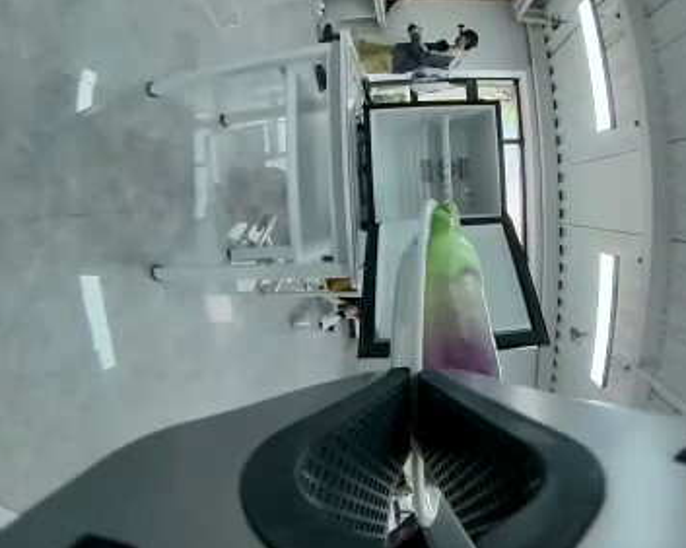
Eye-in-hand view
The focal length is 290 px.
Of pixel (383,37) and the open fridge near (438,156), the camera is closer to the open fridge near (438,156).
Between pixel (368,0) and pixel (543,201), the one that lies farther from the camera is pixel (543,201).
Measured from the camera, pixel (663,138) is 1.2 meters away.
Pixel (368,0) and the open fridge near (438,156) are 3.1 meters apart.
